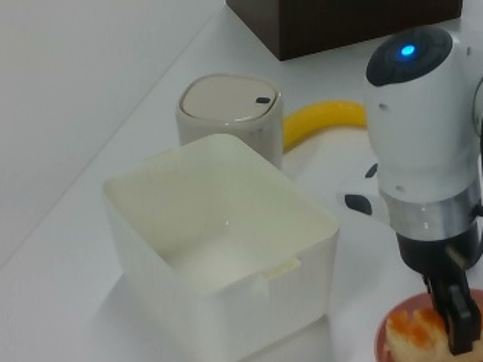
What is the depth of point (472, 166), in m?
0.758
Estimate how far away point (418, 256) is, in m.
0.813
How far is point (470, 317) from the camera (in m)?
0.815
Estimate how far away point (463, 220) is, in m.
0.772
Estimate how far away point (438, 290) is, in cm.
85.2
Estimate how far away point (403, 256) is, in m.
0.837
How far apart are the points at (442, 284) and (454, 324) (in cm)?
3.9
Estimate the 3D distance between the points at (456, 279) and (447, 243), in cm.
4.0
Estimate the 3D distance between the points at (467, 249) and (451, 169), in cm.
10.5
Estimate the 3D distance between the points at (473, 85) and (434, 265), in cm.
18.1
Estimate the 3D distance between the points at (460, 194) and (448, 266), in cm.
8.9
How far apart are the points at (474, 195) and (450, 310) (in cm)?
14.8
